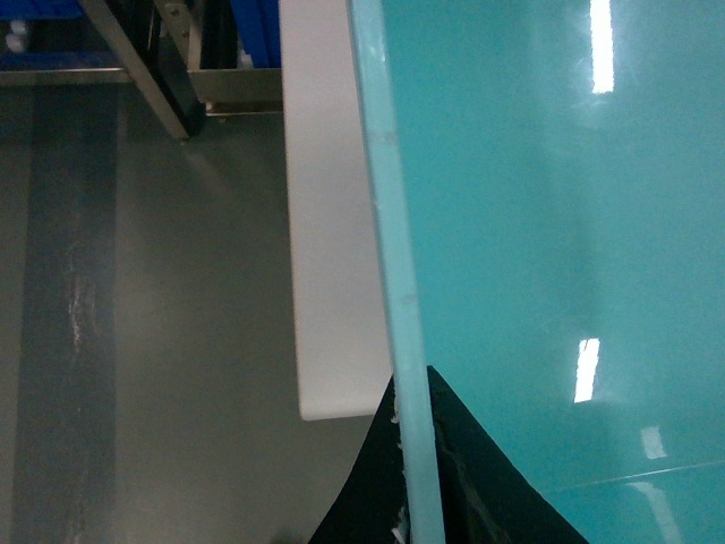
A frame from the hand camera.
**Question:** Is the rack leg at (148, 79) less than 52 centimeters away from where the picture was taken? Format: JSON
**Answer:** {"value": false}

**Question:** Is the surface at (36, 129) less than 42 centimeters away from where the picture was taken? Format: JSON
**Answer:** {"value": false}

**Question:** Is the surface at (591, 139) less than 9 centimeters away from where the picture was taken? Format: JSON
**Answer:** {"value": false}

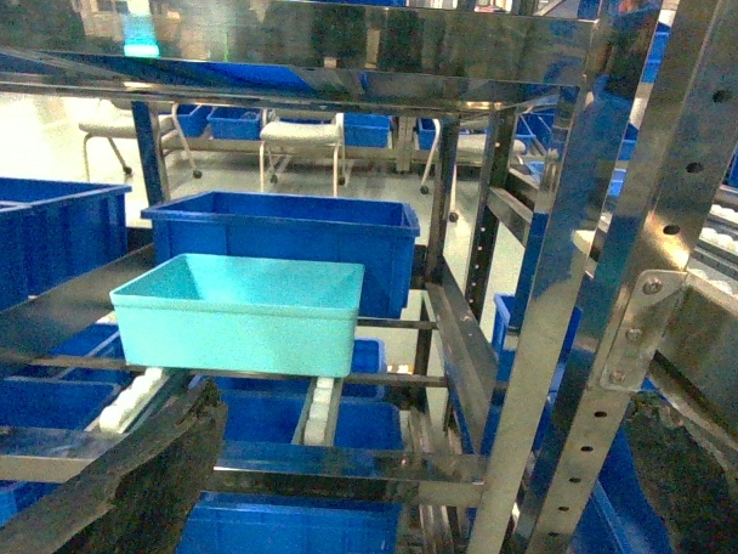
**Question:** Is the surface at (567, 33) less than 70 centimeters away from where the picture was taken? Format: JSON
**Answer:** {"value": true}

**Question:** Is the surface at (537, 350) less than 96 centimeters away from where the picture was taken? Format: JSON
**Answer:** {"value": true}

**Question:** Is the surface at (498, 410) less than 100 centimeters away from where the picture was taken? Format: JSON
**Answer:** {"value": true}

